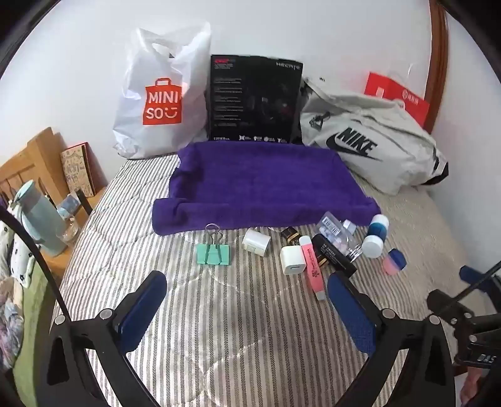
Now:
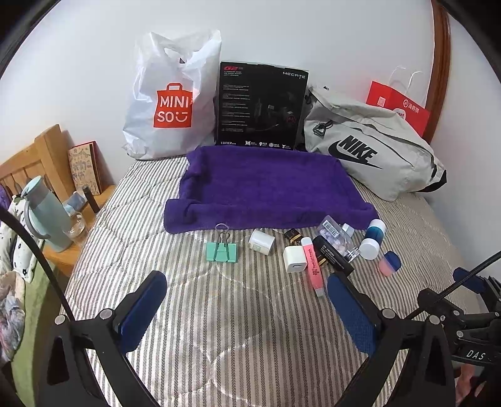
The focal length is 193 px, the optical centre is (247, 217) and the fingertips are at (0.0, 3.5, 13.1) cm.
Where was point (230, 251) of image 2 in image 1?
[222, 253]
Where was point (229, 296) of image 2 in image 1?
[222, 302]
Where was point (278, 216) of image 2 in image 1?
[274, 214]
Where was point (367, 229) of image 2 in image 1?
[369, 226]
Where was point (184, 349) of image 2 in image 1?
[176, 359]
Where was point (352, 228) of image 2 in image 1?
[353, 225]
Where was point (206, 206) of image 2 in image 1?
[196, 205]
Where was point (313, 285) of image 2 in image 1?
[313, 288]
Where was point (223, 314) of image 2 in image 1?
[215, 322]
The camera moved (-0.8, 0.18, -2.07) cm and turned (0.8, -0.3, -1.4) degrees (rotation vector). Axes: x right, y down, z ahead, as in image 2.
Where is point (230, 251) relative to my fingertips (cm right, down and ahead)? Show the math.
In image 1: (222, 253)
Lens distortion: small
Corrected for the turn = (222, 253) rotated by (-0.8, 0.3, 1.4) degrees = (222, 255)
Shift in x = 222 - 230 = -8 px, too small to triangulate
Estimated depth ~ 25.6 cm
Right of the camera ~ -2.4 cm
Down from the camera ~ 4.6 cm
Offset = (right, down, depth) - fingertips = (-2.4, 4.6, 25.6) - (0.0, 3.5, 13.1) = (-2.4, 1.1, 12.5) cm
Between the fingers? no
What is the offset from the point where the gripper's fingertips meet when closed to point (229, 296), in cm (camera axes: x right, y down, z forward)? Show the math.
In image 1: (222, 302)
Lens distortion: small
Corrected for the turn = (222, 302) rotated by (-0.8, 0.3, 1.4) degrees = (221, 305)
Shift in y = 305 - 296 = 9 px, too small to triangulate
Estimated depth ~ 22.3 cm
Right of the camera ~ -2.3 cm
Down from the camera ~ 9.8 cm
Offset = (right, down, depth) - fingertips = (-2.3, 9.8, 22.3) - (0.0, 3.5, 13.1) = (-2.3, 6.3, 9.2) cm
Between the fingers? no
